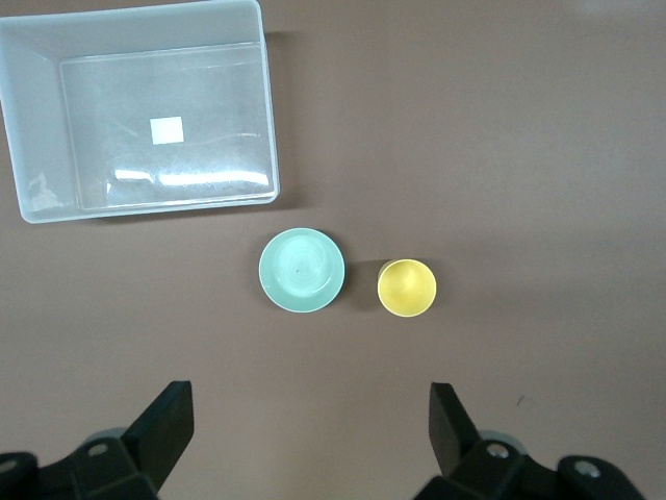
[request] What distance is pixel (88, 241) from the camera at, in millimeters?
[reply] Depth: 594 mm.
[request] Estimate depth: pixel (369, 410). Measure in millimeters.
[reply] 630 mm or so.
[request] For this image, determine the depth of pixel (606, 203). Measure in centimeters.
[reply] About 60.0 cm from the camera.
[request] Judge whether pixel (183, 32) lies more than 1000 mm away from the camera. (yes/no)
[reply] No.
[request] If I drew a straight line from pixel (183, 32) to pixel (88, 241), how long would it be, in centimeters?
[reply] I'd say 32.6 cm.
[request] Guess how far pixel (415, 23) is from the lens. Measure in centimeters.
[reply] Close to 56.8 cm.
